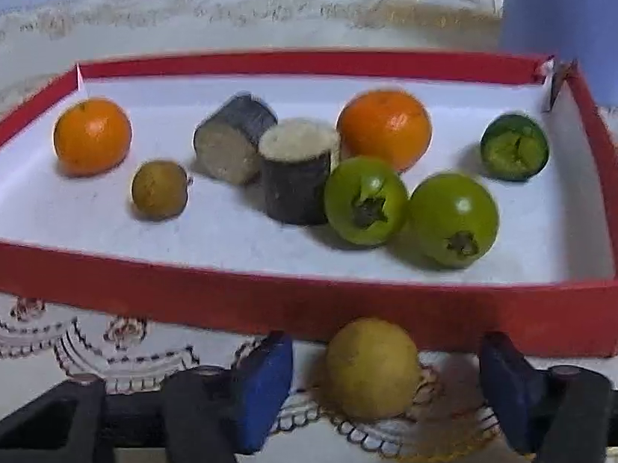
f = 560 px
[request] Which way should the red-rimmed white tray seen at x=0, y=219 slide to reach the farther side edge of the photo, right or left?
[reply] Right.
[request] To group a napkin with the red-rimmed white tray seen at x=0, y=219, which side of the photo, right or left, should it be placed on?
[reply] Left.
